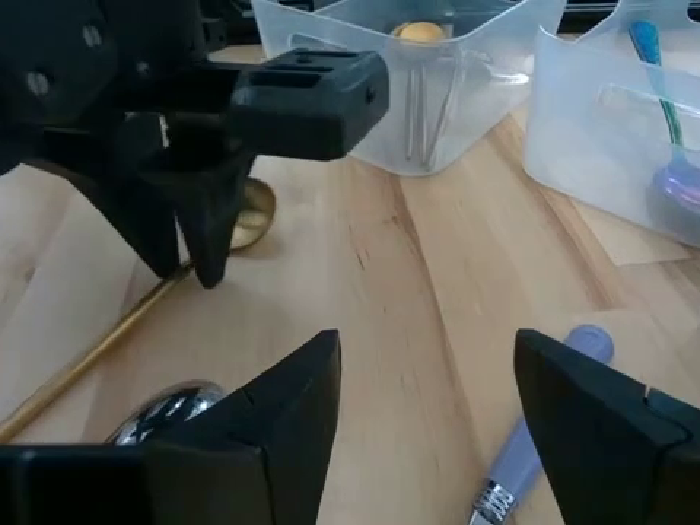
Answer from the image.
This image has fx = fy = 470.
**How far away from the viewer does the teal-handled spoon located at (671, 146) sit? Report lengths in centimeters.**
20.7

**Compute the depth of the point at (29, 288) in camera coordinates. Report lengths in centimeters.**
22.7

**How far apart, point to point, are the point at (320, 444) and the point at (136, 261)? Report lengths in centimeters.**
18.3

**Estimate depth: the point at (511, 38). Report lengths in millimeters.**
258

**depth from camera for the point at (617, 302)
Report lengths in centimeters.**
20.6

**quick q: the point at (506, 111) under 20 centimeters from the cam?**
No.

